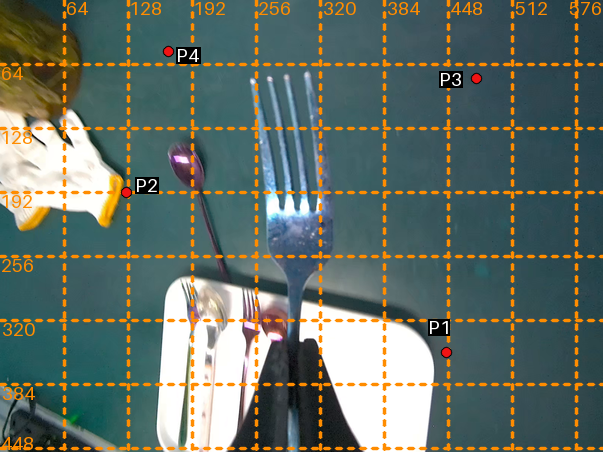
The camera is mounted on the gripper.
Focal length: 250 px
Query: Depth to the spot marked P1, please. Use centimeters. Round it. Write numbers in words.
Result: twenty-six centimetres
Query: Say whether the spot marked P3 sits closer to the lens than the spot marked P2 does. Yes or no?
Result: yes
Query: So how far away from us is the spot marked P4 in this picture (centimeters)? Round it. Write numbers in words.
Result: thirty-three centimetres
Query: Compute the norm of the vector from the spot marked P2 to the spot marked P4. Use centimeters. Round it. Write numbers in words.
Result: nineteen centimetres
